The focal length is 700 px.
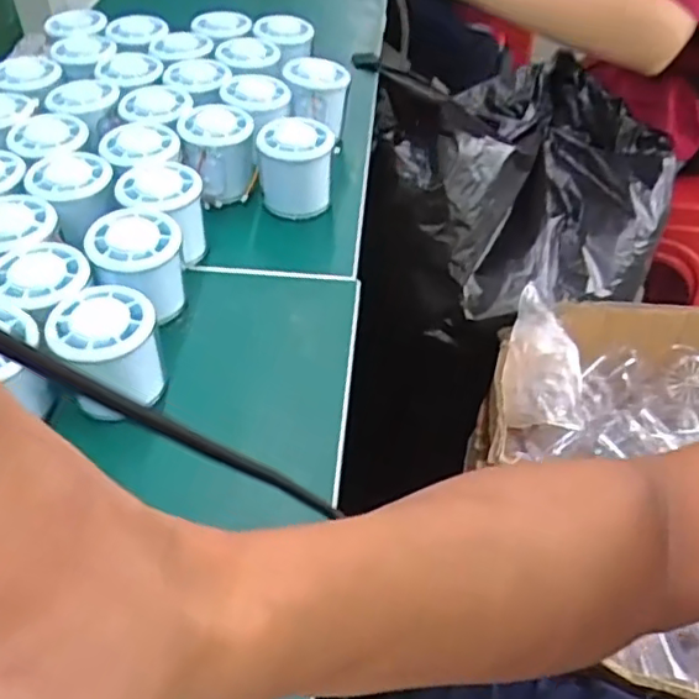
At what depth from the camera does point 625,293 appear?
88.3cm

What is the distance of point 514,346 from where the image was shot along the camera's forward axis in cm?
76.2

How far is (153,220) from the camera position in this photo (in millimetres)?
445

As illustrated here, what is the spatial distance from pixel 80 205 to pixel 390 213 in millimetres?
350

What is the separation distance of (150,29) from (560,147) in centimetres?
54.5

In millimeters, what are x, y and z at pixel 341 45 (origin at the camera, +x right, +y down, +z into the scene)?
(-11, -407, 940)

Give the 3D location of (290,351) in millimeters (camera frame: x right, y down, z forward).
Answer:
(-39, 1, 468)

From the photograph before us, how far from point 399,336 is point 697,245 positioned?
0.56 meters

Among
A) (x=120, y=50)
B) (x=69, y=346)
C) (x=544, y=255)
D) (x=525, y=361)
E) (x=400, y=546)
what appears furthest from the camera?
(x=544, y=255)

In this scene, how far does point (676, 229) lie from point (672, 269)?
0.262 feet

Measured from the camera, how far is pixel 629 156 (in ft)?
3.08

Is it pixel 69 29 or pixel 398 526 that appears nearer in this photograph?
pixel 398 526

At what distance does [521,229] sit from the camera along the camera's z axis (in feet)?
3.70

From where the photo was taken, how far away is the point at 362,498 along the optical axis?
102.1 centimetres

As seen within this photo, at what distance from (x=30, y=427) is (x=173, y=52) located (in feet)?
1.90

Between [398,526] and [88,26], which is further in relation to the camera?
[88,26]

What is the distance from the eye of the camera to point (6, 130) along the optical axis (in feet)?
1.73

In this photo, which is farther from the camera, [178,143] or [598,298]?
[598,298]

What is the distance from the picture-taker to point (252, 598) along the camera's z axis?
13.7cm

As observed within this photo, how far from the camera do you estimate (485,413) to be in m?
0.77

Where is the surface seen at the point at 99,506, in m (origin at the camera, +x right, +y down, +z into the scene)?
(-0.042, 0.026, 0.118)

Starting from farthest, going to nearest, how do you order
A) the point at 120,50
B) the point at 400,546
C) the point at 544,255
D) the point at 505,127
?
the point at 505,127
the point at 544,255
the point at 120,50
the point at 400,546

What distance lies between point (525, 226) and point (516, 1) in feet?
1.48
